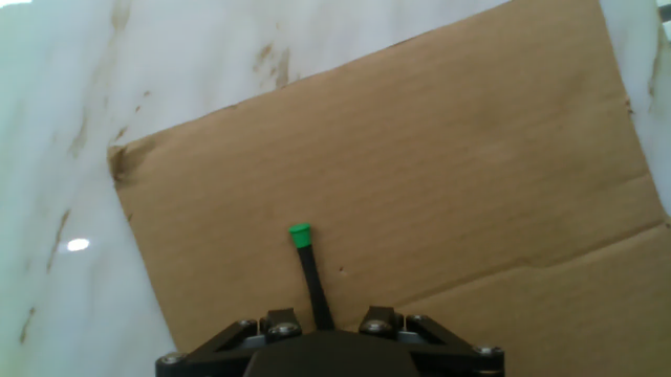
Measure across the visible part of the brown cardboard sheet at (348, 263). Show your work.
Real size ~ 28.7 cm
Endpoints: (167, 321), (647, 170)
Size in the image = sqrt((647 - 167)**2 + (321 - 170)**2) = 503 px
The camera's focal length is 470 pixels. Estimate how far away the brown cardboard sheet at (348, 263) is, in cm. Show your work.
Distance from the camera = focal length * real size / size in the image = 470 * 28.7 / 503 = 26.8 cm
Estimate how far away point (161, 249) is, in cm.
26.8
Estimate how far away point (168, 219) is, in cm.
26.8
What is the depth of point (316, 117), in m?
0.268
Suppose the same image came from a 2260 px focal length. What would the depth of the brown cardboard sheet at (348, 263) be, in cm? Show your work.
Distance from the camera = focal length * real size / size in the image = 2260 * 28.7 / 503 = 129.0 cm
